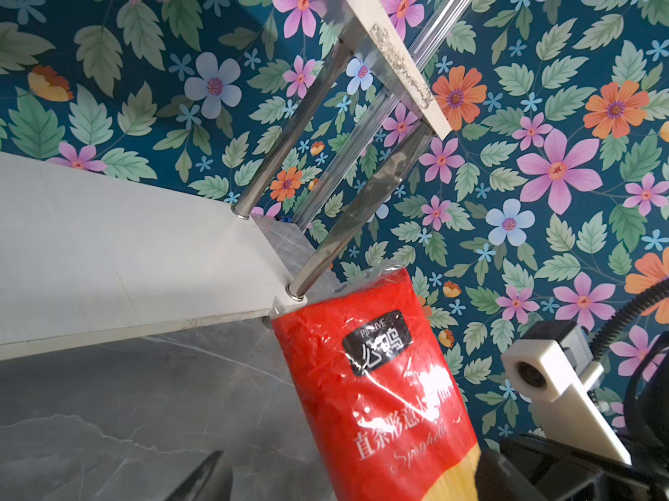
Checking alignment with the long red spaghetti pack seen at 377,391: does the arm go left or right? -> right
What's the along-axis gap between the gripper tips and the long red spaghetti pack seen at 377,391? Roughly is fine. -> roughly 2 in
